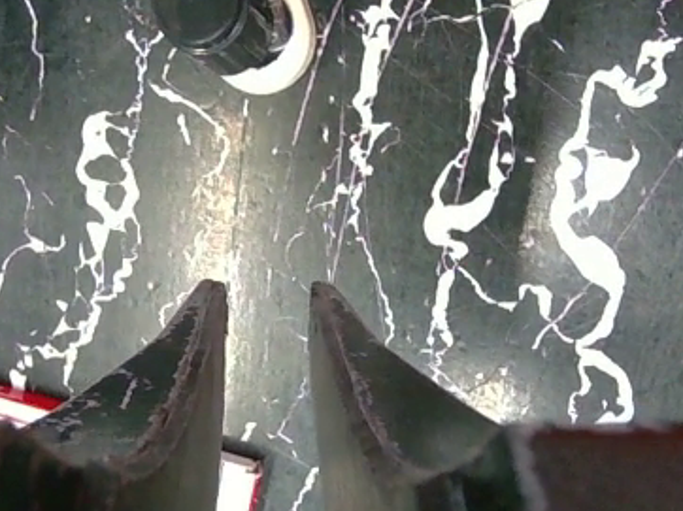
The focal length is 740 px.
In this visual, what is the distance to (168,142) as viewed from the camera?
0.864 ft

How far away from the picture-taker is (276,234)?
263mm

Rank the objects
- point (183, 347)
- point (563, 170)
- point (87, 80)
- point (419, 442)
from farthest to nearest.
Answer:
point (87, 80), point (563, 170), point (183, 347), point (419, 442)

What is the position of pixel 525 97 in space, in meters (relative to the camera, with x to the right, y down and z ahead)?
(0.058, -0.051, 0.238)

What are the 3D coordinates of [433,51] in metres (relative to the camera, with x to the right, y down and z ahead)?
(0.030, -0.067, 0.241)

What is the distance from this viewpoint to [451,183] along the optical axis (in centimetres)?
24.8

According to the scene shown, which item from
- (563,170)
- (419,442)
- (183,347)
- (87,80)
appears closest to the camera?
(419,442)

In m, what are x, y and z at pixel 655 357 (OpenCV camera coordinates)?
(0.100, 0.032, 0.247)

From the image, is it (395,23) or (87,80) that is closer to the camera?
(395,23)

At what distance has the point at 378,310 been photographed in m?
0.26

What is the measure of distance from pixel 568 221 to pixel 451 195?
3.8cm

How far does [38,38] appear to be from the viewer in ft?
0.87

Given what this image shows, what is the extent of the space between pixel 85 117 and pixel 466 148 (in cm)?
13.9

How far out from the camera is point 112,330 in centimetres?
28.2

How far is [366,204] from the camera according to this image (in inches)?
10.02

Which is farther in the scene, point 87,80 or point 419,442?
point 87,80

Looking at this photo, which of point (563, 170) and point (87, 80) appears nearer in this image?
point (563, 170)

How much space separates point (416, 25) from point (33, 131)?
149 millimetres

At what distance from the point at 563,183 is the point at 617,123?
0.97 inches

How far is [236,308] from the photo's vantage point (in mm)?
271

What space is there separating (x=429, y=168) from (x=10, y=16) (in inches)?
6.58

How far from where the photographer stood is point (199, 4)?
191 mm

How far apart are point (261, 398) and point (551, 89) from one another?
148 mm
